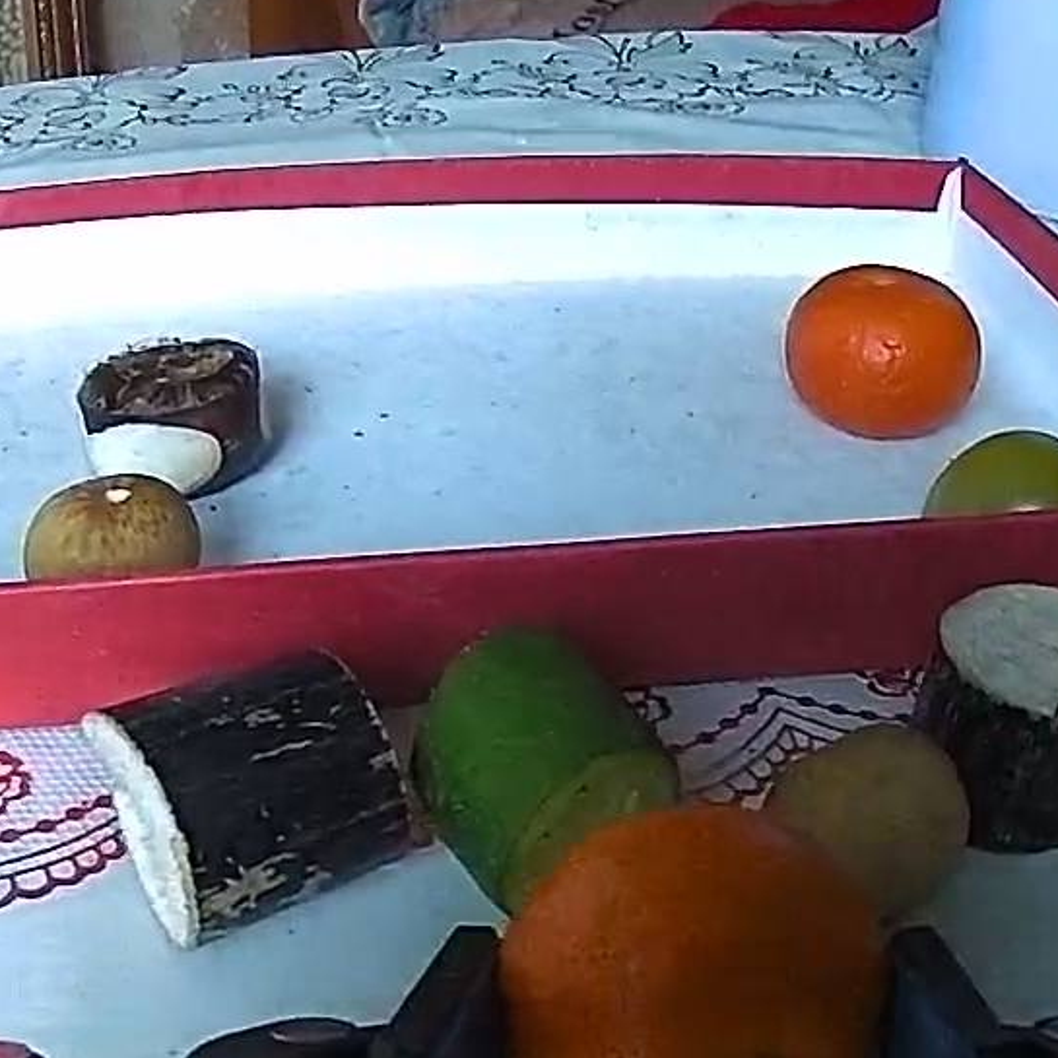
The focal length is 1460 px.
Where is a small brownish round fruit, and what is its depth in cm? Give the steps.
Position in the image: (876, 812)
Opposite edges: (813, 749), (948, 874)
Apparent span = sqrt((948 - 813)^2 + (874 - 749)^2) = 184 px
True span: about 2.6 cm
Distance from the camera = focal length * true span / apparent span = 1460 * 2.6 / 184 = 20.6 cm
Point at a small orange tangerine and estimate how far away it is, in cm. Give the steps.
Position in the image: (880, 352)
Opposite edges: (783, 353), (981, 353)
Apparent span = 981 - 783 = 198 px
True span: about 4.4 cm
Distance from the camera = focal length * true span / apparent span = 1460 * 4.4 / 198 = 32.4 cm
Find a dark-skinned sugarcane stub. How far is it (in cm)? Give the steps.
Position in the image: (255, 793)
Opposite edges: (216, 681), (301, 900)
Apparent span = sqrt((301 - 216)^2 + (900 - 681)^2) = 235 px
True span: about 3.1 cm
Distance from the camera = focal length * true span / apparent span = 1460 * 3.1 / 235 = 19.3 cm
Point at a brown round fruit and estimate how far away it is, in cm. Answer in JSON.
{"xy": [113, 527], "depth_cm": 22.9}
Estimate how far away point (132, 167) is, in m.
0.471
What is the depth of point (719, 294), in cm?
38.5
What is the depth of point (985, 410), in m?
0.340
